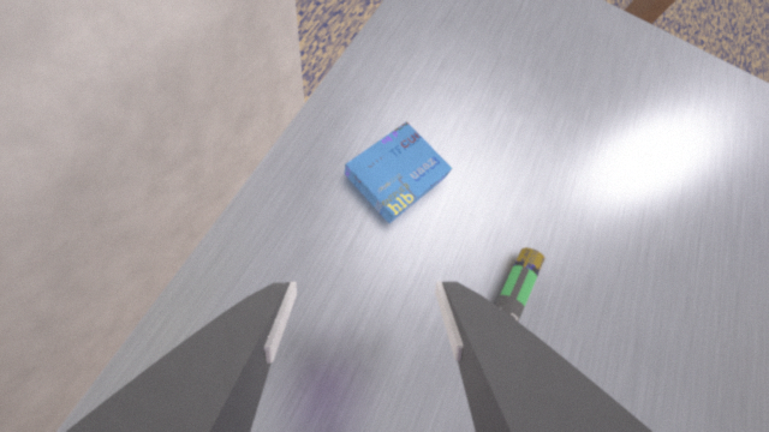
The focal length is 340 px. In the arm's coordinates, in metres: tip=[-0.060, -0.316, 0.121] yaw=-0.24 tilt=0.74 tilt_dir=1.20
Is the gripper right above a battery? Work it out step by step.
Battery: pixel (520, 282)
Going straight down, the gripper lands at: (346, 314)
Error right in the picture ≈ 0.141 m
Error up in the picture ≈ 0.024 m
Picture right, in the arm's axes = (cos(yaw), sin(yaw)) = (cos(-0.24), sin(-0.24)) = (0.971, -0.238)
Picture up, in the arm's axes = (-sin(yaw), cos(yaw)) = (0.238, 0.971)
Move = error right * picture right + error up * picture up = 0.141 * (0.971, -0.238) + 0.024 * (0.238, 0.971) = (0.143, -0.010) m
Target = tip + move = (-0.060, -0.316) + (0.143, -0.010) = (0.083, -0.326) m
Length of the move = sqrt(0.143^2 + (-0.010)^2) = 0.143 m
Lined up (within 0.02 m)? 0.143 >= 0.02, so no
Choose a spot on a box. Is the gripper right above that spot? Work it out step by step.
Box: pixel (397, 171)
Going straight down, the gripper lands at: (346, 314)
Error right in the picture ≈ 0.040 m
Error up in the picture ≈ 0.120 m
Picture right, in the arm's axes = (cos(yaw), sin(yaw)) = (cos(-0.24), sin(-0.24)) = (0.971, -0.238)
Picture up, in the arm's axes = (-sin(yaw), cos(yaw)) = (0.238, 0.971)
Move = error right * picture right + error up * picture up = 0.040 * (0.971, -0.238) + 0.120 * (0.238, 0.971) = (0.067, 0.107) m
Target = tip + move = (-0.060, -0.316) + (0.067, 0.107) = (0.007, -0.209) m
Length of the move = sqrt(0.067^2 + 0.107^2) = 0.126 m
Lined up (within 0.02 m)? 0.126 >= 0.02, so no
